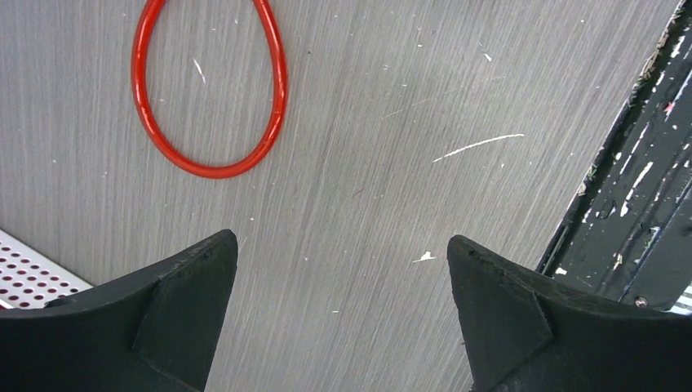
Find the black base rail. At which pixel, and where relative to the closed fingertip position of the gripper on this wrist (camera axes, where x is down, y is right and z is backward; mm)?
(636, 204), offset (-12, 254, -151)

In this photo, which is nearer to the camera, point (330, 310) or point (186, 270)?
point (186, 270)

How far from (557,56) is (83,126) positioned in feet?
1.59

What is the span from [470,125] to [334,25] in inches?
5.89

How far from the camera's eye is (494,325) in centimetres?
10.1

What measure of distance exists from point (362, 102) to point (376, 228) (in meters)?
0.12

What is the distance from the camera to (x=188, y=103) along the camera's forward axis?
0.36m

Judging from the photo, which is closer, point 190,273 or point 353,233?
point 190,273

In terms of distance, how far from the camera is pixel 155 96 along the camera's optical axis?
0.37m

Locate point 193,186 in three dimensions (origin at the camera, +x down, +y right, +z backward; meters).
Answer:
(-0.013, -0.167, -0.387)

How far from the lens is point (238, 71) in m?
0.34

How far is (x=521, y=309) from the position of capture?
0.09 meters

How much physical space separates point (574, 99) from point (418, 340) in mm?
278

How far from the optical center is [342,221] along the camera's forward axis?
362mm

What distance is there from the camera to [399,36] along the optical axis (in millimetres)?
303

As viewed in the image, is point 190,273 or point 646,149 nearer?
point 190,273

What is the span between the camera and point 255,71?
338mm

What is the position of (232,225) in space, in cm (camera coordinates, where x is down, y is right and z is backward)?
(3.0, -12.6, -39.1)
